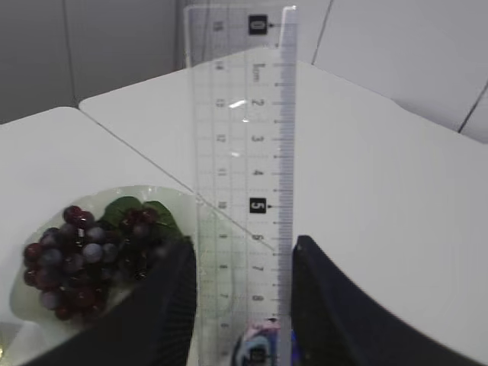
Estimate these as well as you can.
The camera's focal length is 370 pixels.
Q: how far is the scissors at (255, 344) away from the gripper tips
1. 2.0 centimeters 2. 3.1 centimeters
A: 2.
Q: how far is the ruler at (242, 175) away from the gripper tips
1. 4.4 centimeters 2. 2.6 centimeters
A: 2.
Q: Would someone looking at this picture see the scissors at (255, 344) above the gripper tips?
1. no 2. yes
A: 1.
